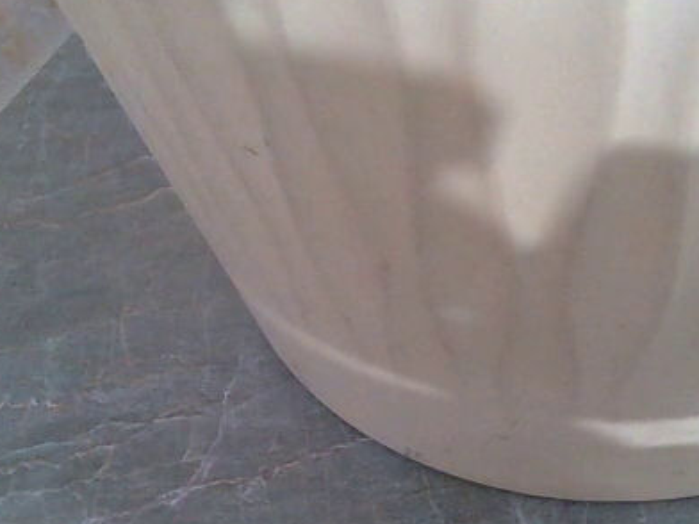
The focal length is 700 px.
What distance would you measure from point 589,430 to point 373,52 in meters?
0.085

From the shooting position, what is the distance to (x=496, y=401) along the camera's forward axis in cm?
12.6

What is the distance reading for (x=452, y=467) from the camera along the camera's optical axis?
0.159 meters

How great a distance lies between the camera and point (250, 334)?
0.679ft

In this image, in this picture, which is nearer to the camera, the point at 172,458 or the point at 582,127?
the point at 582,127

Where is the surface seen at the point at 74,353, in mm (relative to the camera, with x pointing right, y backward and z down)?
(-81, -216, 28)

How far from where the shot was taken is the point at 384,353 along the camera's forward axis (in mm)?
128

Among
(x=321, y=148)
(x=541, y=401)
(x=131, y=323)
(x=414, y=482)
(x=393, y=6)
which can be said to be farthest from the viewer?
(x=131, y=323)

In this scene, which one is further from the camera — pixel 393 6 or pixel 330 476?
pixel 330 476

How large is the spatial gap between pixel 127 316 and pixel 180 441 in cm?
5.1

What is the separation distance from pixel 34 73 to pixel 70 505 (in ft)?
0.730

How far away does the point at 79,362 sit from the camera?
0.213m

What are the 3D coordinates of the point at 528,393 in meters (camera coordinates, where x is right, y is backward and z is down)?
(0.032, -0.121, 0.023)

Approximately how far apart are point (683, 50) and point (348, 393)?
0.107 metres

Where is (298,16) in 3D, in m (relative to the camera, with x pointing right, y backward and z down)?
(-0.005, -0.076, -0.026)

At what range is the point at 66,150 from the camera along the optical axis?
0.943ft

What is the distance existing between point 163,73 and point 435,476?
112 mm

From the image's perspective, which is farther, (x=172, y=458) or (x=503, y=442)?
(x=172, y=458)

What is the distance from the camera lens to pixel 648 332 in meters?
0.099

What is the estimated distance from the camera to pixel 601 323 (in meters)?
0.100

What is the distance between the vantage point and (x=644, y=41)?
6.7cm

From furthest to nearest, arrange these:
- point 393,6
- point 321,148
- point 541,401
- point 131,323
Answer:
point 131,323
point 541,401
point 321,148
point 393,6

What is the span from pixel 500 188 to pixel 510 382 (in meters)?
0.047
